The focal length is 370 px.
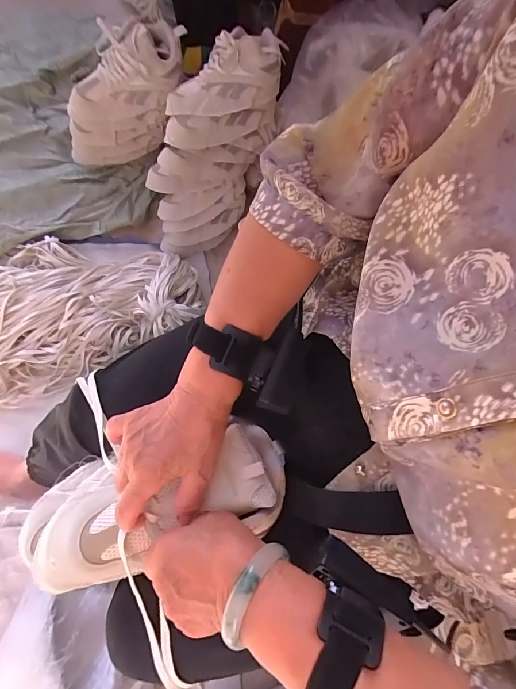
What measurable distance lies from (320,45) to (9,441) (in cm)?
105.9

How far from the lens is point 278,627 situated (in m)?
0.21

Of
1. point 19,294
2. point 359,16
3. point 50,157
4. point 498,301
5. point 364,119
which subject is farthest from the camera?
point 50,157

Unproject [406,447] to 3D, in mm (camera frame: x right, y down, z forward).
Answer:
(82, 57, 202)

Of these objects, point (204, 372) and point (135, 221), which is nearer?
point (204, 372)

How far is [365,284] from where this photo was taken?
0.22 meters

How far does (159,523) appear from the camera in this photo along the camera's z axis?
32.8cm

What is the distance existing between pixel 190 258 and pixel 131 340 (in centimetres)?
24.4

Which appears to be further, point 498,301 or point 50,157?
point 50,157

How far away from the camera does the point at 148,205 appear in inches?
34.22

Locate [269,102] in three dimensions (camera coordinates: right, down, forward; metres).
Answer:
(0.023, -0.471, 0.716)

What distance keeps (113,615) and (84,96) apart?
91.0 cm

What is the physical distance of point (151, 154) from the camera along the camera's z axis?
96.6 cm

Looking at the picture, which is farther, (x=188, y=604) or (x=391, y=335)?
(x=188, y=604)

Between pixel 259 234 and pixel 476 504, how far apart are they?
21.6 centimetres

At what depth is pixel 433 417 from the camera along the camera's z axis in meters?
0.19

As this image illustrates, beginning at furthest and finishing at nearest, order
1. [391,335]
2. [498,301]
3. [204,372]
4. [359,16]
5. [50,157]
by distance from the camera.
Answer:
1. [50,157]
2. [359,16]
3. [204,372]
4. [391,335]
5. [498,301]

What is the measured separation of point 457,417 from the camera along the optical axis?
17.8 cm

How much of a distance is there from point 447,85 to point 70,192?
905 mm

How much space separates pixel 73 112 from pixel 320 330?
81.6 centimetres

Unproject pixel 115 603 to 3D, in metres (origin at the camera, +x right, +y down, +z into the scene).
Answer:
(-0.147, 0.265, 0.377)

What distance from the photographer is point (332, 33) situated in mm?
774

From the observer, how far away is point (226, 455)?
0.33m
